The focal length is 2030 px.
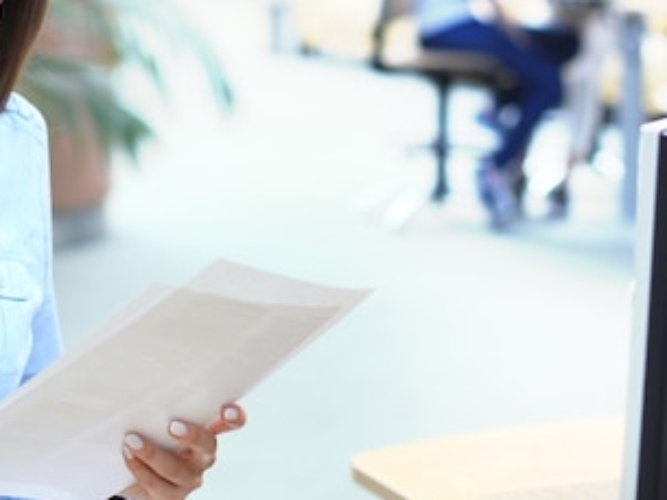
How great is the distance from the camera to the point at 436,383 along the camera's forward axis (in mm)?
5419

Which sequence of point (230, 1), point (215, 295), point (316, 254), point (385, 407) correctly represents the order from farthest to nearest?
1. point (230, 1)
2. point (316, 254)
3. point (385, 407)
4. point (215, 295)

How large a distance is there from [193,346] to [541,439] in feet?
3.06

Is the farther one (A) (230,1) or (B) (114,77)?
(A) (230,1)

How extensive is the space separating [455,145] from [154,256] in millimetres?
1897

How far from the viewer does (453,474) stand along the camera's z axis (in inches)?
92.0

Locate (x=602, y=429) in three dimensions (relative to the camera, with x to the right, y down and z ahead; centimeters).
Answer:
(32, 21, 245)

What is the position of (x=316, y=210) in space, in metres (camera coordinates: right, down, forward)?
(-0.07, -0.15, 7.68)

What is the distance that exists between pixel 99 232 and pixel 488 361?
1.92 metres

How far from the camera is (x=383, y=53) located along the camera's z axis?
7714mm

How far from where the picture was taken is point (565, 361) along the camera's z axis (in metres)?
5.64

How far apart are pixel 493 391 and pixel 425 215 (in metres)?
2.43

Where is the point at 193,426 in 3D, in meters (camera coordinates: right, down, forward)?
(-0.11, 0.15, 1.66)

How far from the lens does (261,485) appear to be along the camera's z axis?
460 centimetres

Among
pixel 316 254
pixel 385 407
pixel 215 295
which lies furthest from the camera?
pixel 316 254

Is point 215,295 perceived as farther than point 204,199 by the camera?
No

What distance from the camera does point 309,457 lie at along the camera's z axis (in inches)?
189

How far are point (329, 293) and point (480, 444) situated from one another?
3.08ft

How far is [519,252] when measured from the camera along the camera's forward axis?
7.12 m

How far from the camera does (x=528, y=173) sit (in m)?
8.31

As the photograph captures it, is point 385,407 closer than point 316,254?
Yes

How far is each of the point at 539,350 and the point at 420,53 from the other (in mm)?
2125

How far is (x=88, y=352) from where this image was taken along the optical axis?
150cm
